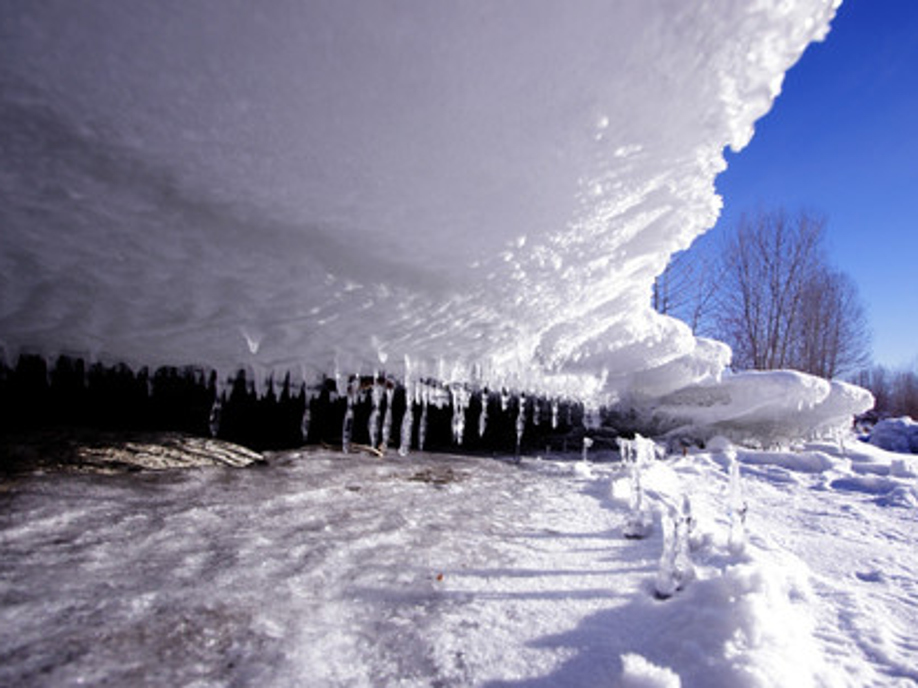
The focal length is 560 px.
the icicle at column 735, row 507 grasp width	0.029 m
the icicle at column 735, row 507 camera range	0.848 m
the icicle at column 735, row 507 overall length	0.150 m
